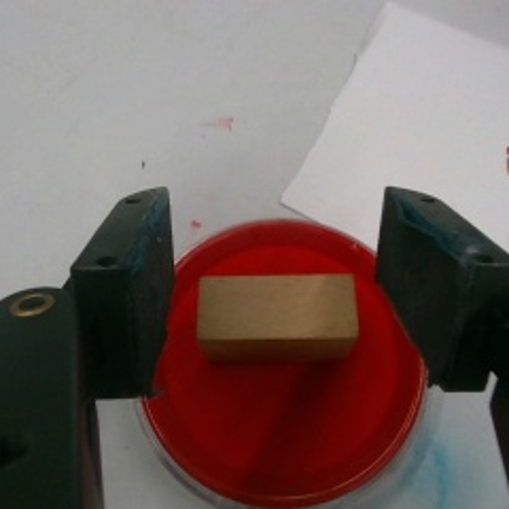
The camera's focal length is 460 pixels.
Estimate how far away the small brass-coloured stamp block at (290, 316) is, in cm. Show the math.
True span ≈ 3.3 cm
Edge pixels: (197, 319), (356, 315)
Span in the image = √((356 − 197)² + (319 − 315)²) = 159 px
Distance = focal length × true span / span in the image = 460 × 3.3 / 159 = 9.5 cm
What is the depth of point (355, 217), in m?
0.15
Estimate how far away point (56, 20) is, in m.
0.20
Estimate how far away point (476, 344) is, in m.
0.08
